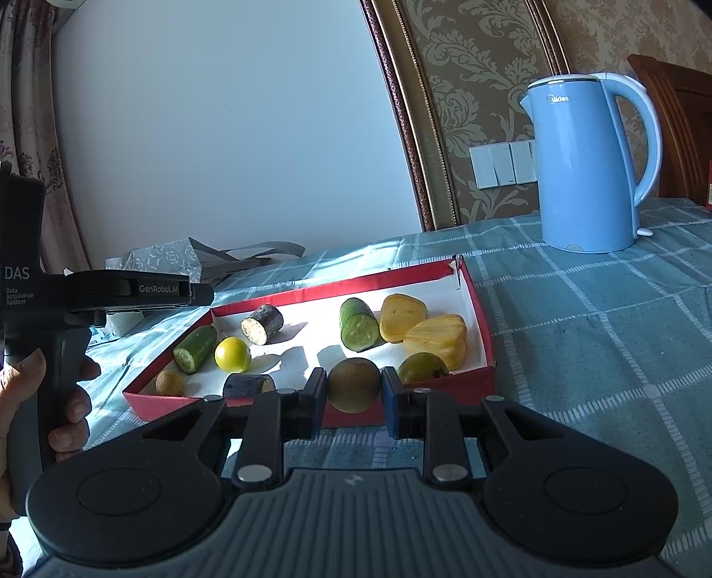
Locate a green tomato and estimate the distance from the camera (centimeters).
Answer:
[421,367], 19.2 centimeters

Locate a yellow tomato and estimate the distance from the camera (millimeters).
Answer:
[232, 355], 287 millimeters

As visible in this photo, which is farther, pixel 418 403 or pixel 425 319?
pixel 425 319

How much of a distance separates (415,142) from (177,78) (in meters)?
0.71

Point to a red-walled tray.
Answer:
(483, 329)

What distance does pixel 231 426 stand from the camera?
0.271 feet

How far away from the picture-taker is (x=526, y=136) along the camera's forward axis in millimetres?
567

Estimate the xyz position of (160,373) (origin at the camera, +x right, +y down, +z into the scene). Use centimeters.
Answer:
(-18.9, 7.6, 28.3)

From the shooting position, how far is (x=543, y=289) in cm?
30.2

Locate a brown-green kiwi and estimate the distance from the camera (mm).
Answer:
[355, 385], 127 mm

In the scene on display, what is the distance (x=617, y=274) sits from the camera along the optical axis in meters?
0.28

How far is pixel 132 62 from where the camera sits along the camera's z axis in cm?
69.7

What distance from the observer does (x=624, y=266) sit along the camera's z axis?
0.944 feet

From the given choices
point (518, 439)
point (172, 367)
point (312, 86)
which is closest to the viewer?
point (518, 439)

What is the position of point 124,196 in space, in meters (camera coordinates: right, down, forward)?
(-0.773, -0.337, 0.896)

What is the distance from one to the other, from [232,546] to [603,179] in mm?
463

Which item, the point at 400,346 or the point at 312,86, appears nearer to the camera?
the point at 400,346

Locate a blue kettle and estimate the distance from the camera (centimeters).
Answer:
[588,165], 31.2 centimeters

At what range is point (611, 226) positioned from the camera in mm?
320

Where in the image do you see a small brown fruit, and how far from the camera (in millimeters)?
(169, 383), 275 millimeters

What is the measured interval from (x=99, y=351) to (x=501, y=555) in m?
0.68

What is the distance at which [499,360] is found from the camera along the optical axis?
22.6cm

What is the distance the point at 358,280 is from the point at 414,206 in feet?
1.35
